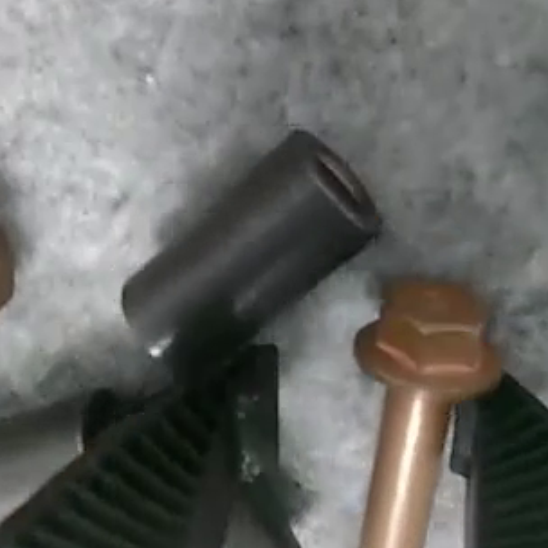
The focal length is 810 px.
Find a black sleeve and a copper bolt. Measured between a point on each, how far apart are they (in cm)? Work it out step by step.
Black sleeve: pixel (255, 244), depth ≈ 10.6 cm
Copper bolt: pixel (406, 460), depth ≈ 11.6 cm
Offset in the image plane ≈ 3.7 cm
Depth offset = 11.6 - 10.6 = 1.0 cm
Distance = sqrt(offset in the image plane^2 + depth offset^2) = sqrt(3.7^2 + 1.0^2) = 3.8 cm
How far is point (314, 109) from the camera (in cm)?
11.7
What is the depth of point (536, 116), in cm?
11.3
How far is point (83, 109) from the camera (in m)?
0.122
